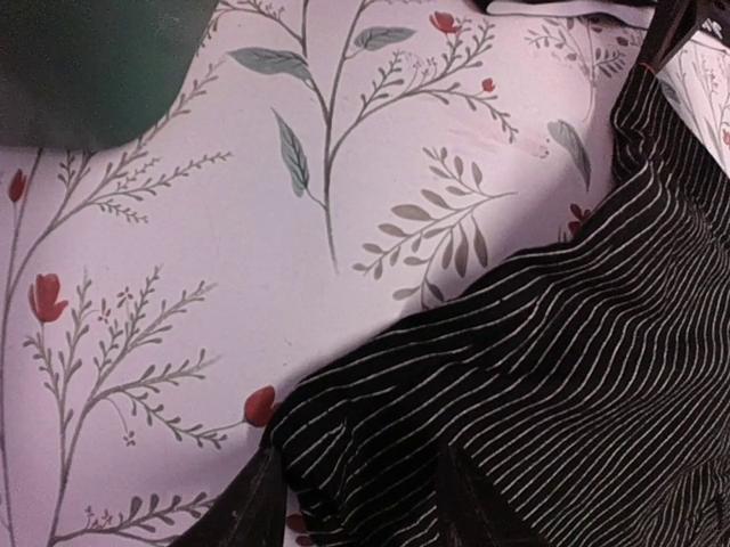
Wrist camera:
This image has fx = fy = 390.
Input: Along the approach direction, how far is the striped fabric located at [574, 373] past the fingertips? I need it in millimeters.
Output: 14 mm
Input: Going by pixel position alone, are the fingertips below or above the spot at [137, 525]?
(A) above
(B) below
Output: (A) above
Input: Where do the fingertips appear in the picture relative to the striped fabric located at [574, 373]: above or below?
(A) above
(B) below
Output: (B) below
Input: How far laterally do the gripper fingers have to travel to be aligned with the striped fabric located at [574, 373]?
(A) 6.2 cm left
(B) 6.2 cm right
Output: (B) 6.2 cm right
